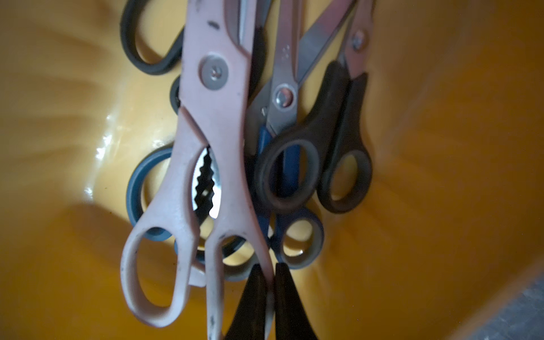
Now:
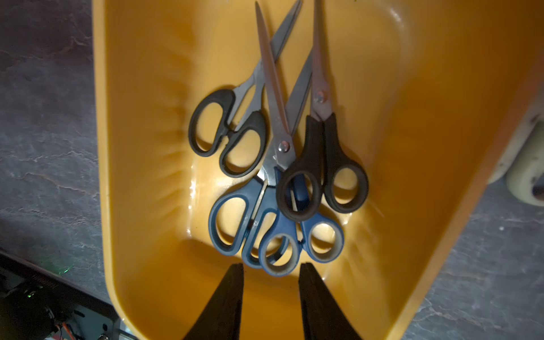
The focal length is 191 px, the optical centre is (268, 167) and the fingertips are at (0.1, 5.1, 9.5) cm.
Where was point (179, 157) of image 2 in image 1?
[95, 56]
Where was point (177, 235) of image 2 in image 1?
[65, 192]
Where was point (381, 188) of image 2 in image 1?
[387, 194]
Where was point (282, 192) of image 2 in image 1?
[269, 165]
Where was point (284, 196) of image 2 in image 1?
[269, 171]
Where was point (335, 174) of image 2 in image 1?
[341, 158]
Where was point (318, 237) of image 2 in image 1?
[292, 235]
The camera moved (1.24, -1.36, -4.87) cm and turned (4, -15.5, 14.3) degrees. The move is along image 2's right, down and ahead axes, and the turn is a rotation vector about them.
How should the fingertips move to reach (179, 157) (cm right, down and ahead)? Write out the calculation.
Match in image 1: (95, 56)
Lens distortion: small, but non-square pixels can throw off triangulation
Depth by eye ≈ 14.6 cm
Right of the camera = (x − centre x) × depth / focal length = (179 − 268) × 14.6 / 191 = -6.8 cm
Down from the camera = (y − centre y) × depth / focal length = (157 − 167) × 14.6 / 191 = -0.8 cm
From the fingertips = (right, down, depth) − fingertips = (-6.8, -0.8, 14.6) − (0.1, 5.1, 9.5) = (-6.9, -5.9, 5.1) cm
Between the fingers? no
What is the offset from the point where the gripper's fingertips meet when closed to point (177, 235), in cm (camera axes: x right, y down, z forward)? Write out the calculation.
Match in image 1: (65, 192)
Lens distortion: small
Corrected for the turn = (65, 192) rotated by (-4, 15.5, -14.3) degrees = (160, 234)
Disparity in x = 160 − 177 = -17 px
Pixels from centre = 160 − 268 = -108 px
Depth = (focal length × move right − pixels from centre × move ahead) / disparity = (191 × 1.24 − (-108) × (-4.87)) / (-17) = (236.84 − 525.96) / (-17) = -289.12 / (-17) = 17.0 cm
Right of the camera ≈ -8.2 cm
Down from the camera ≈ 5.6 cm
From the fingertips = (right, down, depth) − fingertips = (-8.2, 5.6, 17.0) − (0.1, 5.1, 9.5) = (-8.3, 0.5, 7.5) cm
Between the fingers? no
